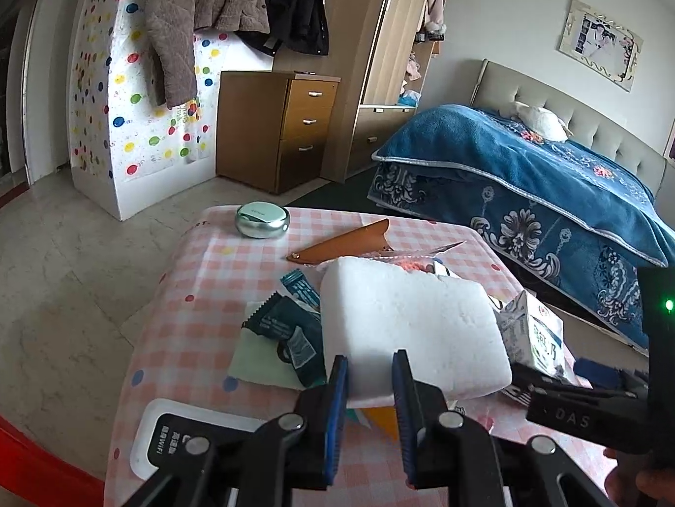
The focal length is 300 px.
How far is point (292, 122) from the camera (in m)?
1.17
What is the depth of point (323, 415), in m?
0.08
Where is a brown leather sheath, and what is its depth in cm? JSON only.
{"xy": [363, 240], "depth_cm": 35.4}
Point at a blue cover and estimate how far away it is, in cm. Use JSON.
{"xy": [551, 207], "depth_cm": 47.3}
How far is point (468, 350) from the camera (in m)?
0.14
